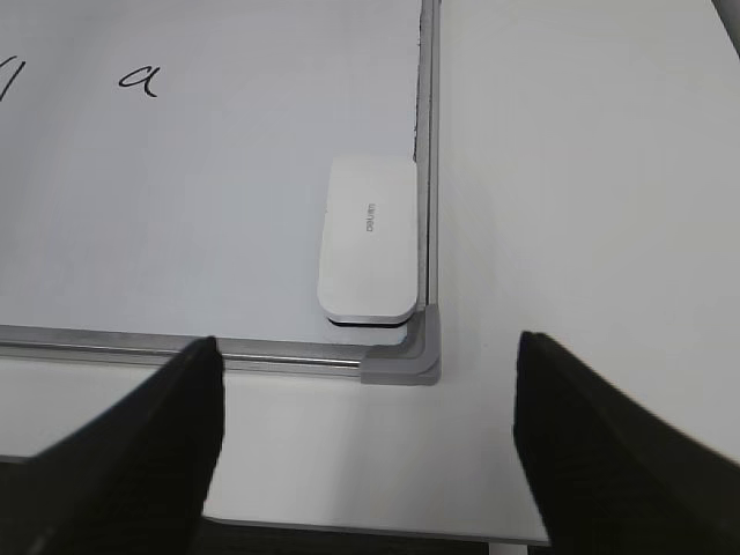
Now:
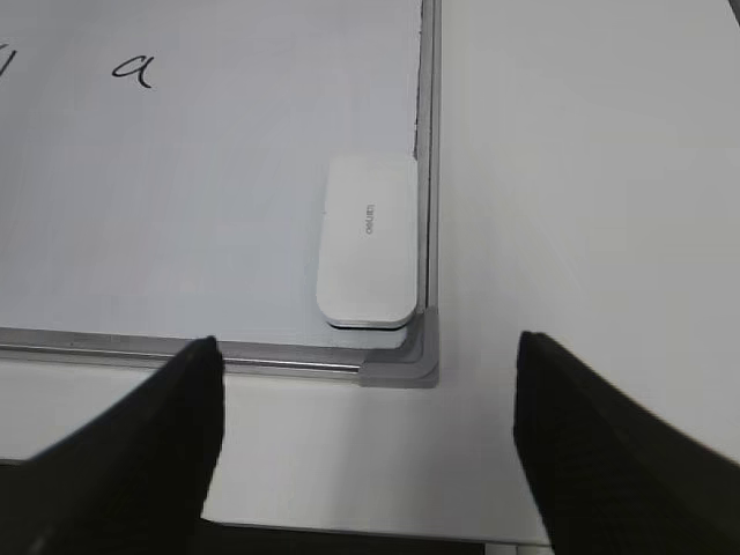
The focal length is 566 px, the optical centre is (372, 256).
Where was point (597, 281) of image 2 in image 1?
[596, 281]
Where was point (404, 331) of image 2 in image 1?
[404, 328]
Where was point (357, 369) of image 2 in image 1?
[358, 364]
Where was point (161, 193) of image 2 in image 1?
[165, 196]
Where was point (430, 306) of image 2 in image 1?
[431, 304]
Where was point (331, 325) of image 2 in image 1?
[332, 321]
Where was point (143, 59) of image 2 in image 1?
[149, 70]
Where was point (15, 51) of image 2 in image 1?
[24, 62]
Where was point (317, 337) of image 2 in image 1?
[318, 333]
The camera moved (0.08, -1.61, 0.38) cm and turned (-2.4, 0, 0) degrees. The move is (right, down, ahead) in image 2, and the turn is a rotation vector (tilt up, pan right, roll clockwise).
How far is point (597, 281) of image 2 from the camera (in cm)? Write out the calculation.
Match in image 1: (596, 281)
Lens distortion: small
Corrected for the turn = (596, 281) rotated by (2.4, 0, 0) degrees = (596, 257)
Shift in y = 257 - 281 = -24 px
Pixels from centre = 257 - 256 = 1 px
Depth = (focal length · move down - pixels from centre · move ahead) / shift = (566 · (-1.61) - 1 · 0.38) / (-24) = (-911.26 - 0.38) / (-24) = -911.64 / (-24) = 38.0 cm
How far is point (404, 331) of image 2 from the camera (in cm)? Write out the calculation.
Match in image 1: (404, 328)
Lens distortion: small
Corrected for the turn = (404, 328) rotated by (2.4, 0, 0) degrees = (404, 304)
Shift in y = 304 - 331 = -27 px
Pixels from centre = 304 - 256 = 48 px
Depth = (focal length · move down - pixels from centre · move ahead) / shift = (566 · (-1.61) - 48 · 0.38) / (-27) = (-911.26 - 18.24) / (-27) = -929.5 / (-27) = 34.4 cm
